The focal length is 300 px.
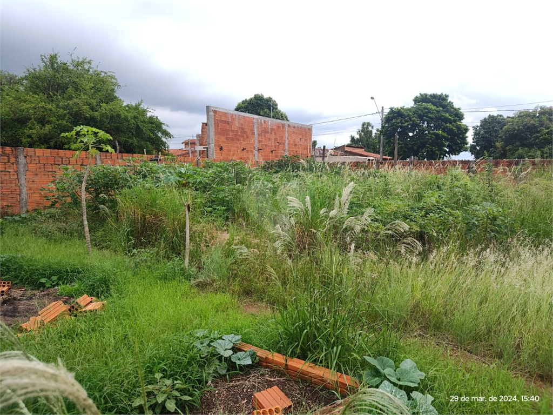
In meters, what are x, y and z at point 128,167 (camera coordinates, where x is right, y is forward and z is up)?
(-3.06, 6.23, 0.83)

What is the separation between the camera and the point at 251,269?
131 inches

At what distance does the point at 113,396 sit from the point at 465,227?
162 inches

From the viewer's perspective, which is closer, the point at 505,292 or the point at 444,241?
the point at 505,292

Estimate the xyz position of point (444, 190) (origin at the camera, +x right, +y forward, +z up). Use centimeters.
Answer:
(309, 554, 31)

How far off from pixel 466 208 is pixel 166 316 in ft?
13.0

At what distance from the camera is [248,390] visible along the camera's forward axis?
1.66 meters

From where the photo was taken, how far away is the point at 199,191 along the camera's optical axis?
556 centimetres

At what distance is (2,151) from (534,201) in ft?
33.6

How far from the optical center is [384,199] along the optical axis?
4.95 meters

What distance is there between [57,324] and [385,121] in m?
33.4

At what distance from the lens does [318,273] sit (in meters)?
2.33

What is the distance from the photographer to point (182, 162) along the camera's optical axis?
8.72 meters

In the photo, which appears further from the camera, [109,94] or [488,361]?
[109,94]

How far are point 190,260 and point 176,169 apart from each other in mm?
2798

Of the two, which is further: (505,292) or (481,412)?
(505,292)

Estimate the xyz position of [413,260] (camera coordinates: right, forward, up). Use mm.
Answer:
(1319, 2887, -511)

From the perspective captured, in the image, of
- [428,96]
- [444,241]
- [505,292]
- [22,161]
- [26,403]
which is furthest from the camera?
[428,96]

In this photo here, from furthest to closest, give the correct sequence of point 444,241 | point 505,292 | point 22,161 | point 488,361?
point 22,161
point 444,241
point 505,292
point 488,361

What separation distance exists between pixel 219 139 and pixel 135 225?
9.42 metres

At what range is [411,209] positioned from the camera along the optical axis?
4.30 m

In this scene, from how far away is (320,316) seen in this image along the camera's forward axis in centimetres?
183

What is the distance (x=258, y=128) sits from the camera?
15.6m
